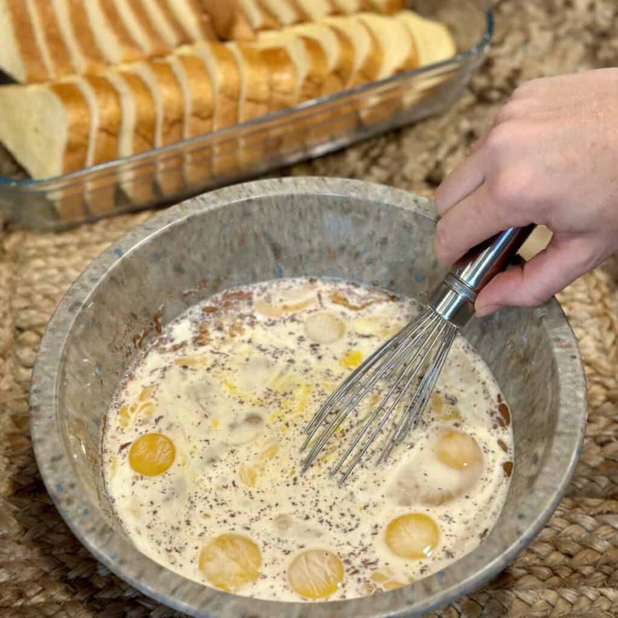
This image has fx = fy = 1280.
The estimated depth of the creamy batter from the camera is 0.624 metres.
The distance between the lens and the white bread slice at [104, 142] is 0.817 metres.
The distance from the camera to the whisk wire at [369, 381] is 0.636 metres.
